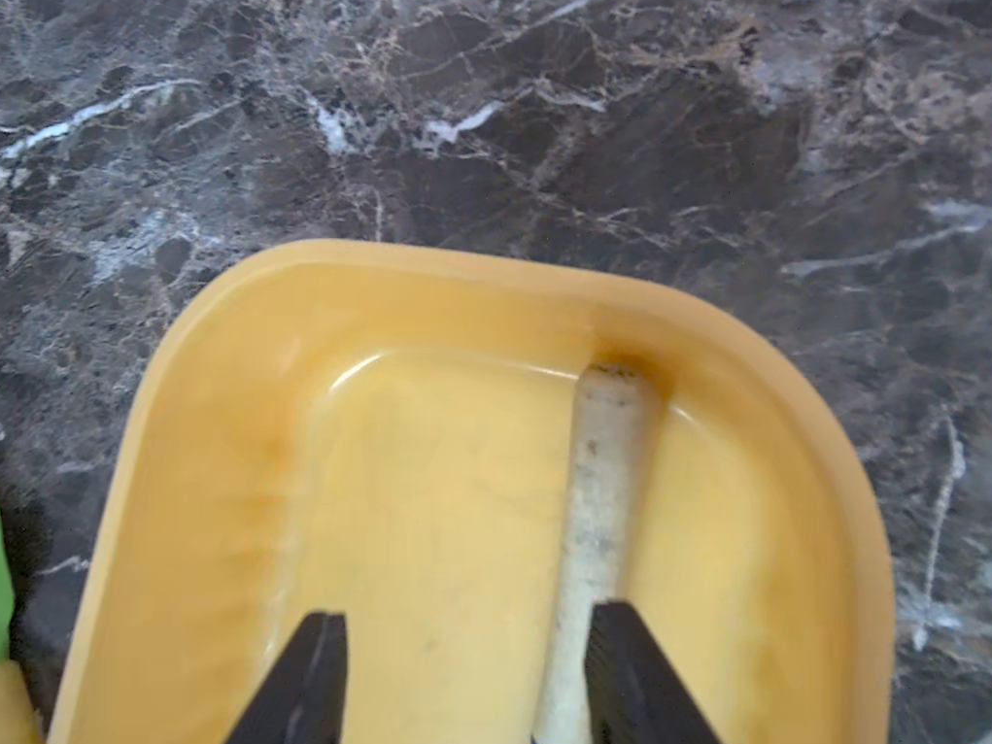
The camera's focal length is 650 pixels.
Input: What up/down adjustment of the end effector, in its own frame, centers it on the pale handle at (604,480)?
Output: 2.7 cm down.
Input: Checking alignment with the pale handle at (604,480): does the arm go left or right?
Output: Right.
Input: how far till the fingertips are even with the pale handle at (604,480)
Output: 6.3 cm.
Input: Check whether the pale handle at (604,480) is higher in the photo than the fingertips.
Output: Yes.
